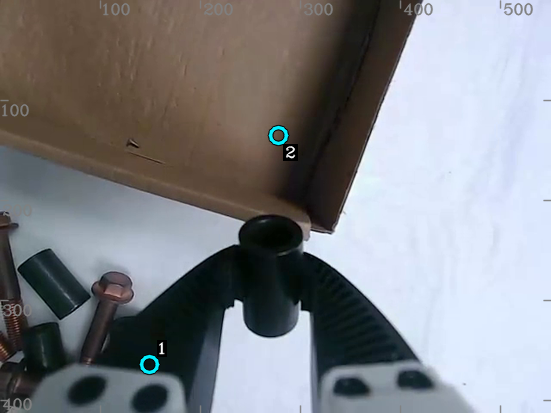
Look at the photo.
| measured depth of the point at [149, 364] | 0.08 m. |
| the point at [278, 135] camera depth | 0.19 m. |
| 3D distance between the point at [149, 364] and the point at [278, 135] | 0.13 m. |
